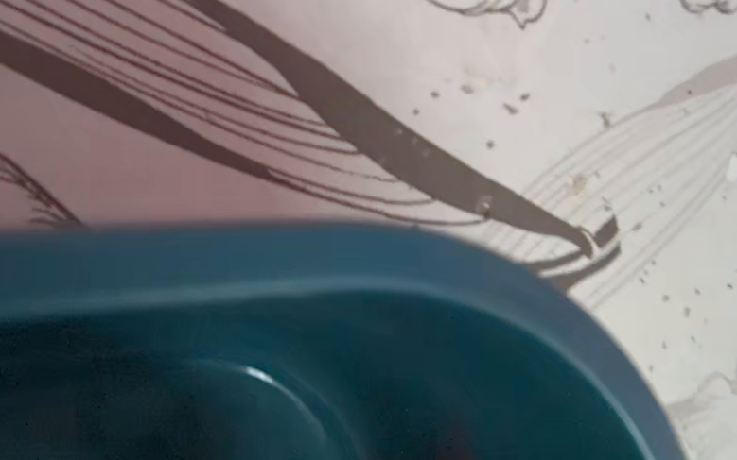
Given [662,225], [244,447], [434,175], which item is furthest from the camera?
[662,225]

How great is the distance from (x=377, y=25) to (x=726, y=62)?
0.108 meters

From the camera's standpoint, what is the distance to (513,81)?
14.2 centimetres

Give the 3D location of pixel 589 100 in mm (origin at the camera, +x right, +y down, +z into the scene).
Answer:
(51, -28, 154)

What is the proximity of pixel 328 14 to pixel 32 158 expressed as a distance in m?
0.057

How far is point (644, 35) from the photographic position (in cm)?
16.3

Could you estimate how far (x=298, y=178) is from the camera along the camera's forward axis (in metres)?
0.116

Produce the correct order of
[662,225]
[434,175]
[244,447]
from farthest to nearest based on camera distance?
[662,225] → [434,175] → [244,447]

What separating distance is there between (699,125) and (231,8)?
0.415 ft

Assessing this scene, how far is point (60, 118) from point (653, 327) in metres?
0.141

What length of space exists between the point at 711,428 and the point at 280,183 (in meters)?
0.135

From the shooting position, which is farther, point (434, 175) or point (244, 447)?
point (434, 175)

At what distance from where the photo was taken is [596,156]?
0.154 metres

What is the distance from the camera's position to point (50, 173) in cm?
9.6

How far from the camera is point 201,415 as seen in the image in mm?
104

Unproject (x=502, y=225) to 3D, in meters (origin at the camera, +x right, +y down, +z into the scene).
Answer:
(0.028, -0.001, 0.140)

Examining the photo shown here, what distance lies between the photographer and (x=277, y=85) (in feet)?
0.378

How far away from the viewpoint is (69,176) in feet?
0.320

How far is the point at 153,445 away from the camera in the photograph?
0.328ft

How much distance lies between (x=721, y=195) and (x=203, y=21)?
0.466ft

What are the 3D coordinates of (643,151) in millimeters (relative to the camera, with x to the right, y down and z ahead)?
(67, -17, 163)

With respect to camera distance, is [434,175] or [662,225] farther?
[662,225]

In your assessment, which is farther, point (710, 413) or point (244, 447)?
point (710, 413)
